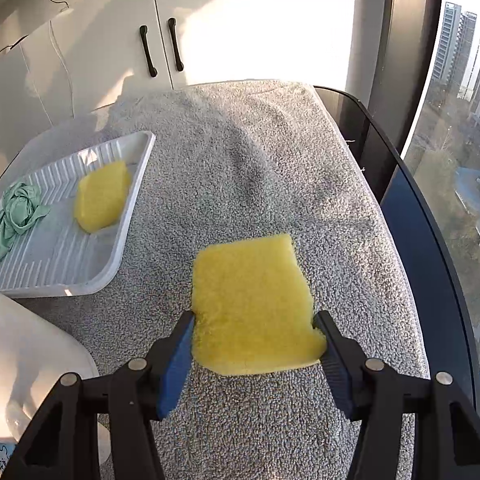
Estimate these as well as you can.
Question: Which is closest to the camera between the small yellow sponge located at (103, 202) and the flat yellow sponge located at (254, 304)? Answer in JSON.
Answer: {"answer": "flat yellow sponge"}

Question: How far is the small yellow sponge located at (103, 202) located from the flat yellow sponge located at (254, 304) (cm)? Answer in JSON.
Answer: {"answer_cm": 17.8}

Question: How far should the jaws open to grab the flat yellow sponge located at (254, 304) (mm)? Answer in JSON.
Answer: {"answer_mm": 54}

